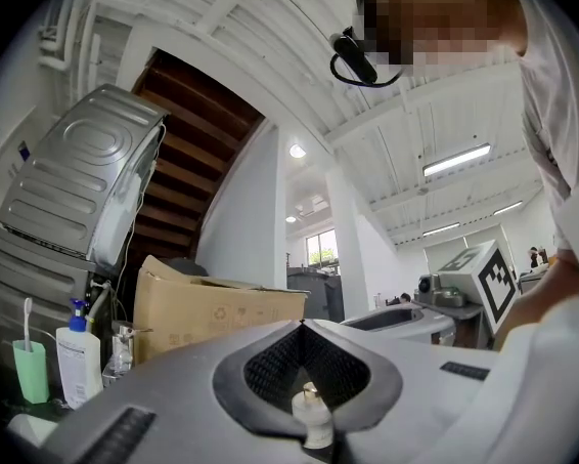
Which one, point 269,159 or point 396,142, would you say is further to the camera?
point 396,142

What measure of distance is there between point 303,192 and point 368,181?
1.256 m

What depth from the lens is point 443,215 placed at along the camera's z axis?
325.7cm

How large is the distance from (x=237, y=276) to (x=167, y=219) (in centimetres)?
142.7

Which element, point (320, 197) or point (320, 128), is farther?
point (320, 197)

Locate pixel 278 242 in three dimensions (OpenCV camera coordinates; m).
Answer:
(-0.067, 0.063, 0.954)

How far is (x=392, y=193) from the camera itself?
279.0 cm

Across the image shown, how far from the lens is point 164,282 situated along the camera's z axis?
0.948 ft

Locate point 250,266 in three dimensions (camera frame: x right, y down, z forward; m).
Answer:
(-0.276, 0.241, 1.046)

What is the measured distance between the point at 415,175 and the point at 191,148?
11.422 feet

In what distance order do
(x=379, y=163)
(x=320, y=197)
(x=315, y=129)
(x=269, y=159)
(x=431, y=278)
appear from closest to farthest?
(x=431, y=278)
(x=269, y=159)
(x=315, y=129)
(x=379, y=163)
(x=320, y=197)

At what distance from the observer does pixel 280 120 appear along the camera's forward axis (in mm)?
1405

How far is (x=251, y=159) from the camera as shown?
174.9cm

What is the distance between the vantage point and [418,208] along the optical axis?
318.4 cm

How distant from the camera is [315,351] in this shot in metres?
0.077

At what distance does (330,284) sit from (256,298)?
4.516 feet

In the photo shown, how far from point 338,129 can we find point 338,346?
220.6 centimetres

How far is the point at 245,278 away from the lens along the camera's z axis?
1052 mm

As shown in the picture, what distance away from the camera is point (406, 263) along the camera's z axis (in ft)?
16.005

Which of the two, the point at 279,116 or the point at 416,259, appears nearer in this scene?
the point at 279,116

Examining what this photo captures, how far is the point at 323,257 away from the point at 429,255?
466.8cm

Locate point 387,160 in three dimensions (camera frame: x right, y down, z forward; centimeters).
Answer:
(153.1, -116.5, 207.3)

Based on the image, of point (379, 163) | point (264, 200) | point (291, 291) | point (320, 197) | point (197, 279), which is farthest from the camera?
point (320, 197)
